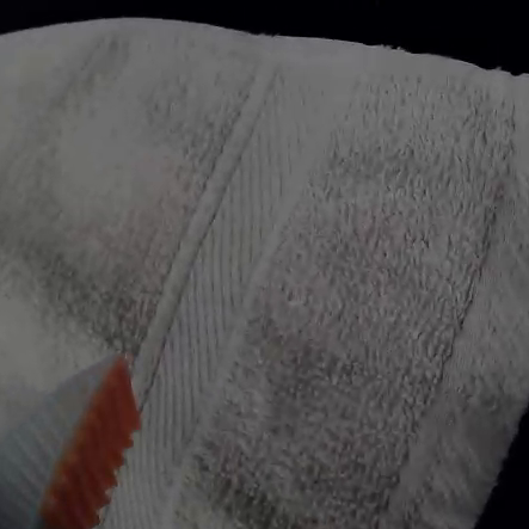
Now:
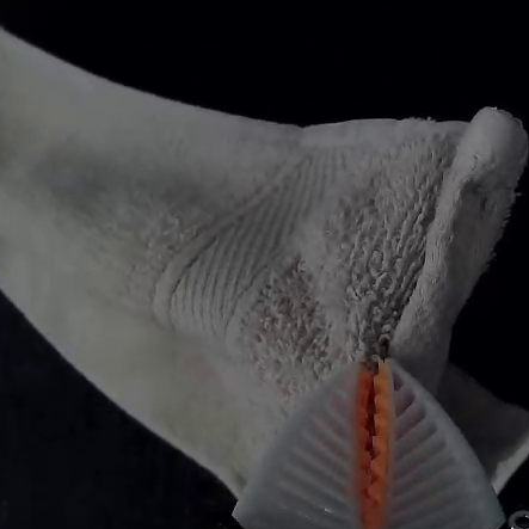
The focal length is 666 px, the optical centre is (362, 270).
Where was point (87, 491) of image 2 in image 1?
out of view
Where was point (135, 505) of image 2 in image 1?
out of view
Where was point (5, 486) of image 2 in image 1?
out of view
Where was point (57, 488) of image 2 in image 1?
out of view
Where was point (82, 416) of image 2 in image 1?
out of view
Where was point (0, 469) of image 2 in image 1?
out of view
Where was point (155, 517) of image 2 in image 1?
out of view
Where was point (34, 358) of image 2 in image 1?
out of view
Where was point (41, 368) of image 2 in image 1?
out of view
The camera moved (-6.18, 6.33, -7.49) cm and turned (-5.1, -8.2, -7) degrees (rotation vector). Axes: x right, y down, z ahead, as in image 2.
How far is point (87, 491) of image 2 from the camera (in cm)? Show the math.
In image 1: out of view, so can't triangulate
Depth ~ 26.7 cm
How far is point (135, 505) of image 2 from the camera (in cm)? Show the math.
In image 1: out of view, so can't triangulate
Depth ~ 25.4 cm
